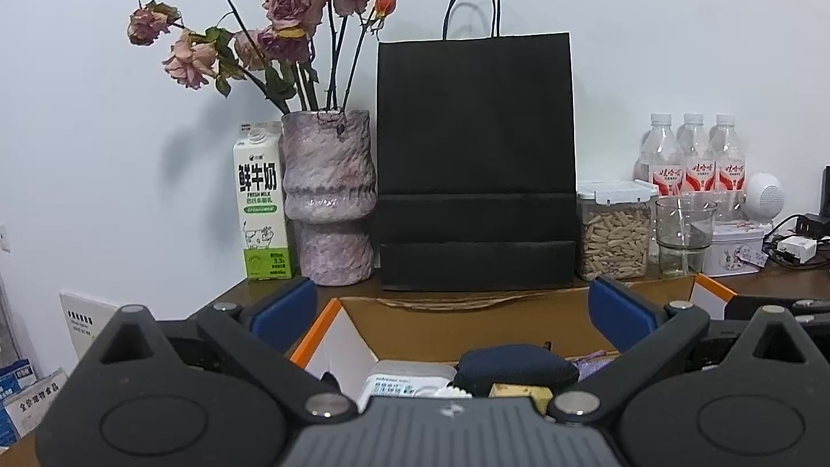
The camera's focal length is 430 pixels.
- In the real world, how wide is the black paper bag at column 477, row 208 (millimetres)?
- 255 millimetres
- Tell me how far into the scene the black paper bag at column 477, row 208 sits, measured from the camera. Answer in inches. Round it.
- 22 inches
